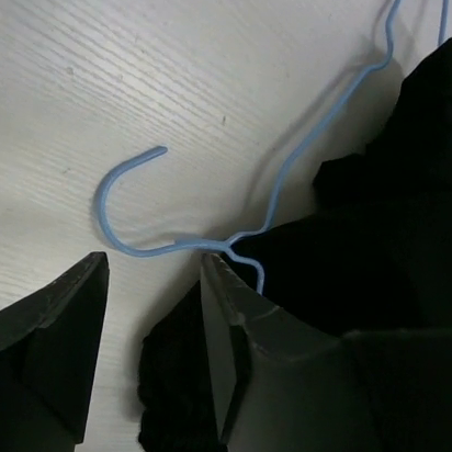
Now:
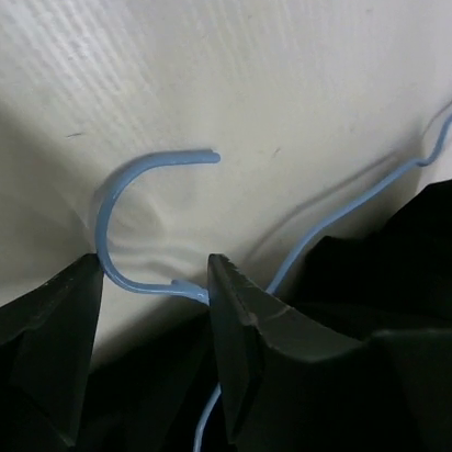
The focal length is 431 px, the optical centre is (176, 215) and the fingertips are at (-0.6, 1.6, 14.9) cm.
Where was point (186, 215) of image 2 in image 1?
[173, 191]
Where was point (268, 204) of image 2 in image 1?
[240, 158]
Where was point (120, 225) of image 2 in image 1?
[122, 215]
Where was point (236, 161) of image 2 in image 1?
[192, 141]
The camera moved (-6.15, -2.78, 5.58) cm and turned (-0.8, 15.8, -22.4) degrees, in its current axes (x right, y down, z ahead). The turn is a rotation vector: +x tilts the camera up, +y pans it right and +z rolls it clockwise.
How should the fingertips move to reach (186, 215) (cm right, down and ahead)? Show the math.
In image 1: (173, 191)
Lens distortion: small
Corrected for the turn = (173, 191) rotated by (0.8, -15.8, 22.4) degrees = (65, 161)
Shift in x = 65 - 186 = -121 px
Pixels from centre = 65 - 176 = -111 px
Depth = (focal length * move right - pixels from centre * move ahead) / shift = (431 * (-6.15) - (-111) * 5.58) / (-121) = (-2650.65 - (-619.38)) / (-121) = -2031.27 / (-121) = 16.8 cm
Right of the camera = (x - centre x) * depth / focal length = (186 - 176) * 16.8 / 431 = 0.4 cm
Down from the camera = (y - centre y) * depth / focal length = (215 - 215) * 16.8 / 431 = 0.0 cm
From the fingertips = (right, down, depth) - fingertips = (0.4, 0.0, 16.8) - (-0.6, 1.6, 14.9) = (1.0, -1.6, 1.9) cm
Is that point where the fingertips would close? no
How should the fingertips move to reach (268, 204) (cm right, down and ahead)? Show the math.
In image 1: (240, 158)
Lens distortion: small
Corrected for the turn = (240, 158) rotated by (0.8, -15.8, 22.4) degrees = (141, 158)
Shift in x = 141 - 268 = -127 px
Pixels from centre = 141 - 176 = -35 px
Depth = (focal length * move right - pixels from centre * move ahead) / shift = (431 * (-6.15) - (-35) * 5.58) / (-127) = (-2650.65 - (-195.3)) / (-127) = -2455.35 / (-127) = 19.3 cm
Right of the camera = (x - centre x) * depth / focal length = (268 - 176) * 19.3 / 431 = 4.1 cm
Down from the camera = (y - centre y) * depth / focal length = (204 - 215) * 19.3 / 431 = -0.5 cm
From the fingertips = (right, down, depth) - fingertips = (4.1, -0.5, 19.3) - (-0.6, 1.6, 14.9) = (4.7, -2.1, 4.4) cm
Is that point where the fingertips would close? no
